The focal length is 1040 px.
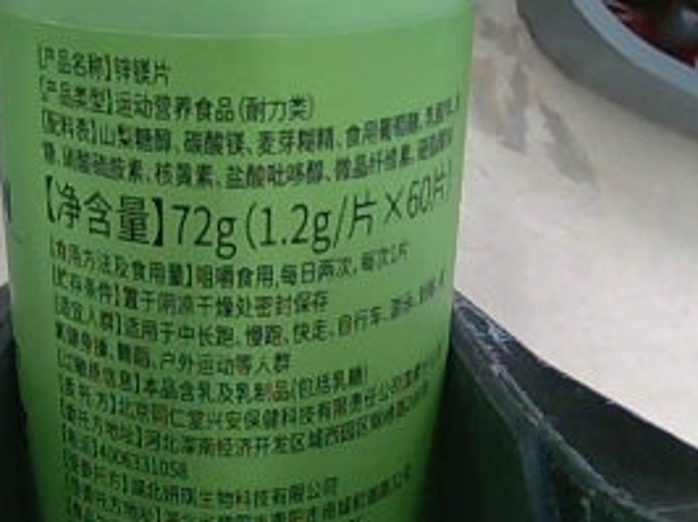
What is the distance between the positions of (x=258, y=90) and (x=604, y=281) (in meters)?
0.310

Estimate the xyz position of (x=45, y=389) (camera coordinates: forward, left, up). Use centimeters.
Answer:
(10.5, 3.1, -1.3)

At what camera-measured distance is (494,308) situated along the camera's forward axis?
36.8 cm

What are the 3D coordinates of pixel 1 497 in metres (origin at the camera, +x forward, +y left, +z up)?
(0.106, 0.036, -0.024)

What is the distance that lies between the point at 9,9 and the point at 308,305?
0.039 metres

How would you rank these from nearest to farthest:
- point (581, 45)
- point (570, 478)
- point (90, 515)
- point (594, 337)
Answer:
point (570, 478), point (90, 515), point (581, 45), point (594, 337)

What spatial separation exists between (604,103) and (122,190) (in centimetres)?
32.7

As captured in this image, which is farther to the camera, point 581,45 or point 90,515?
point 581,45

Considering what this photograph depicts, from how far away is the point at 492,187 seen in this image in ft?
1.230

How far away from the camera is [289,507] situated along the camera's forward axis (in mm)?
104

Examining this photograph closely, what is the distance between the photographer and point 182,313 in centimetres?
9.5

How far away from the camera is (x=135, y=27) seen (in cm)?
8.5

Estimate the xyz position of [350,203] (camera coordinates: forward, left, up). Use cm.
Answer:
(9.4, 0.0, 0.5)

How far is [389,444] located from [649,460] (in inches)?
1.13

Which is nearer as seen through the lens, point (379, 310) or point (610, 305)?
point (379, 310)

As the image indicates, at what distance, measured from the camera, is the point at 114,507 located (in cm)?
10.4

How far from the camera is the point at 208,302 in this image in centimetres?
9.4

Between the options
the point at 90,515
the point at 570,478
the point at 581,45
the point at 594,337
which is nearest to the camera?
the point at 570,478

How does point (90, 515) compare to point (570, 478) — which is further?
point (90, 515)

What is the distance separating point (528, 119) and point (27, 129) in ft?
1.005

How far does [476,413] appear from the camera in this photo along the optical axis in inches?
4.33

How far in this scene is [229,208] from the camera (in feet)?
0.298
